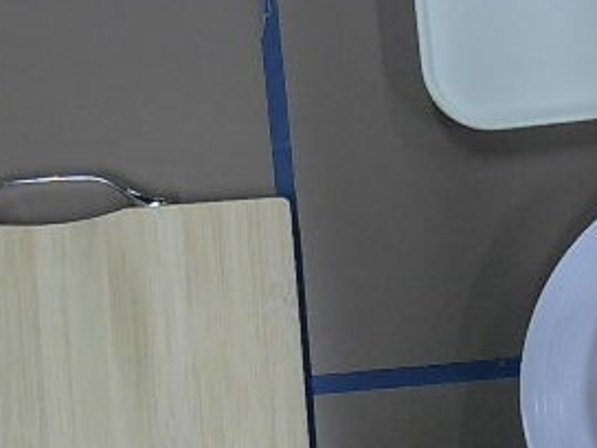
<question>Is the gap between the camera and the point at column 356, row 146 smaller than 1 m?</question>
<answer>Yes.</answer>
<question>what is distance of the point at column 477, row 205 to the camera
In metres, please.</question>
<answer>0.519</answer>
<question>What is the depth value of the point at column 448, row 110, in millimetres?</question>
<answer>513</answer>
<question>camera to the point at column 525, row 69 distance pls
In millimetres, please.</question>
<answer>521</answer>
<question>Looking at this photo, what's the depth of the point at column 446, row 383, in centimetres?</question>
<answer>51.0</answer>
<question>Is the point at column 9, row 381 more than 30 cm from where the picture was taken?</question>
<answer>Yes.</answer>
